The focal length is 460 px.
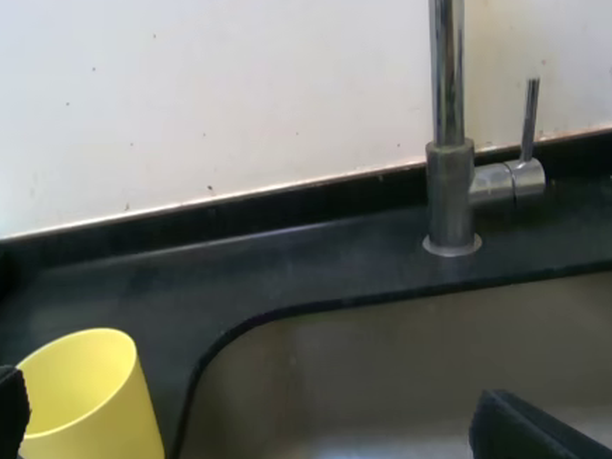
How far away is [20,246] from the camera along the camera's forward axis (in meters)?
0.509

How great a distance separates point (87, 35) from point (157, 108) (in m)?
0.098

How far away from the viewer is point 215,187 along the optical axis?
1.710 feet

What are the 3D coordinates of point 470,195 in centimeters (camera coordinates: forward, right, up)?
(36.8, 12.4, 2.5)

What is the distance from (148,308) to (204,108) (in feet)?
0.735

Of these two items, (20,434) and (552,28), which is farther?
(552,28)

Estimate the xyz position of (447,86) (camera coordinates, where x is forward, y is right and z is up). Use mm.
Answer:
(340, 98, 101)

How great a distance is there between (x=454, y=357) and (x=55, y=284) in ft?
1.284

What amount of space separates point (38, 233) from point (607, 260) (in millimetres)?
552

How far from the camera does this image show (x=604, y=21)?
17.76 inches

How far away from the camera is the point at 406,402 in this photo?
332mm

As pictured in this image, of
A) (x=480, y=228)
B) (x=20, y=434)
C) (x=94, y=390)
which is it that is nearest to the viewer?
(x=20, y=434)

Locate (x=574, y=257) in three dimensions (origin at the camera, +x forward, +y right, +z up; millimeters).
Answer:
(349, 190, -20)

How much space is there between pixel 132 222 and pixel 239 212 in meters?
0.122

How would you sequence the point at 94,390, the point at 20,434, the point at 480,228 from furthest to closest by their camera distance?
the point at 480,228, the point at 94,390, the point at 20,434

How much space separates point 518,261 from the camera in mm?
357

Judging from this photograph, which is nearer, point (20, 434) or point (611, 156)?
point (20, 434)

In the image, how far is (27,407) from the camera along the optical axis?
9.2cm

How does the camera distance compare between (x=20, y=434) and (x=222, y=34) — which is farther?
(x=222, y=34)

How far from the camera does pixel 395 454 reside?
324mm

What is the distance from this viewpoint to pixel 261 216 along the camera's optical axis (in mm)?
492

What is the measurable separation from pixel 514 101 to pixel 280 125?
0.233 m

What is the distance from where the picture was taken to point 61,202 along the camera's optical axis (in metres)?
0.530
